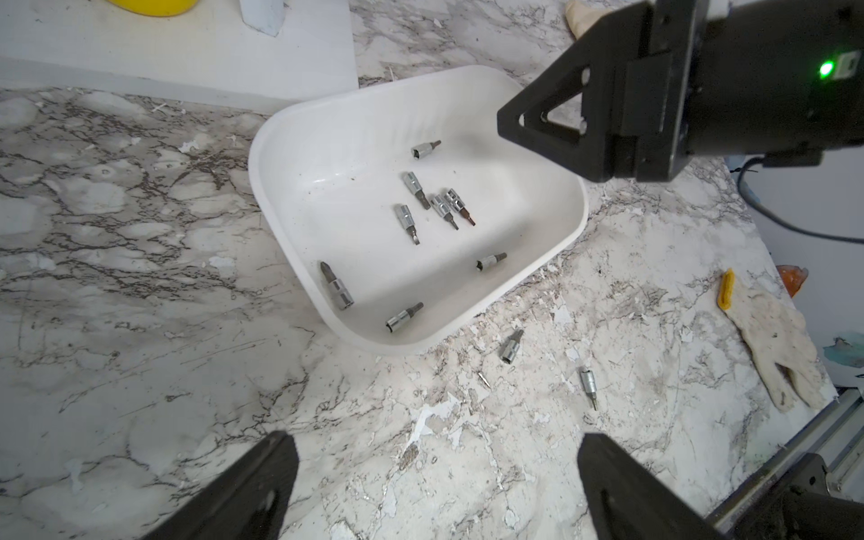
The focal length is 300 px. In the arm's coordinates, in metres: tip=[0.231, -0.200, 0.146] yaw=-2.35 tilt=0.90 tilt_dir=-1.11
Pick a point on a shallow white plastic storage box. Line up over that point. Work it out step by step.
Shallow white plastic storage box: at (331, 158)
Going straight down, the gripper lands at: (363, 420)
Error right in the image ≈ -0.044 m
Error up in the image ≈ 0.181 m
Image right, in the arm's axes = (cos(yaw), sin(yaw)) = (cos(-2.35), sin(-2.35)) = (-0.703, -0.711)
Image up, in the arm's axes = (-sin(yaw), cos(yaw)) = (0.711, -0.703)
Move = error right · image right + error up · image up = -0.044 · (-0.703, -0.711) + 0.181 · (0.711, -0.703) = (0.160, -0.096) m
Goal = tip + move = (0.231, -0.200) + (0.160, -0.096) = (0.391, -0.296) m
Distance to move = √(0.160² + (-0.096)²) = 0.187 m
Lined up before the move (within 0.02 m)? 0.187 ≥ 0.02, so no
